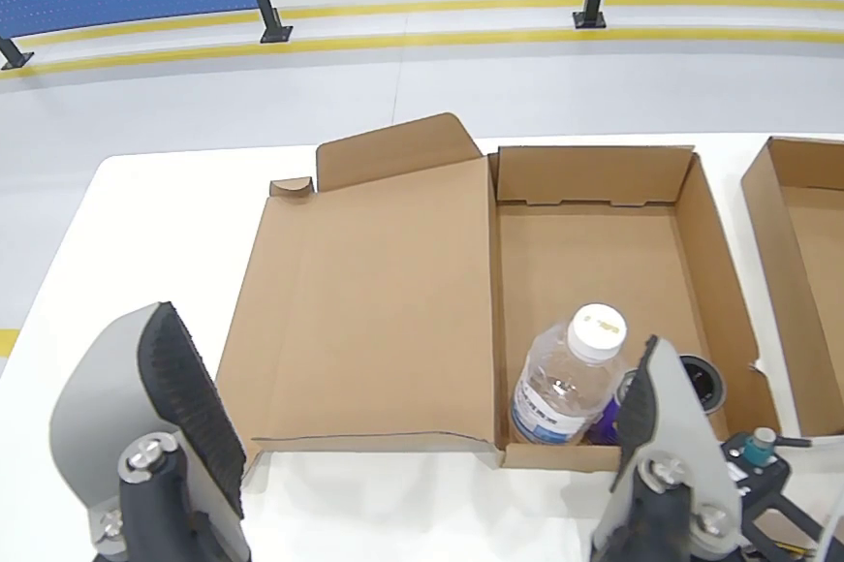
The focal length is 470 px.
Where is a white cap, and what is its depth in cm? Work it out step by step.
Pixel: (595, 330)
Edge pixels: (580, 359), (613, 307)
Apparent size = √((613 - 580)² + (359 - 307)²) = 62 px
Real size ≈ 3.5 cm
Distance from the camera = focal length · real size / apparent size = 470 · 3.5 / 62 = 26.5 cm
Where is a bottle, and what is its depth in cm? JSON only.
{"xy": [574, 366], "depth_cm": 28.6}
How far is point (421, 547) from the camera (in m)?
0.381
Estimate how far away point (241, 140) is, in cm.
185.1
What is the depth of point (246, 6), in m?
2.177
